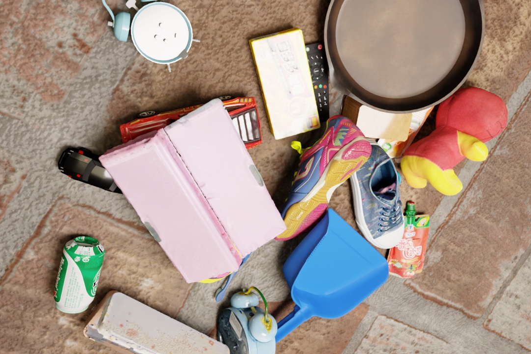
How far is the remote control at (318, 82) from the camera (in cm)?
70.8
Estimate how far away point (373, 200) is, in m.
0.744
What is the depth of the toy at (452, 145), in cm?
77.9
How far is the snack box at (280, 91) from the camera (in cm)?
67.4
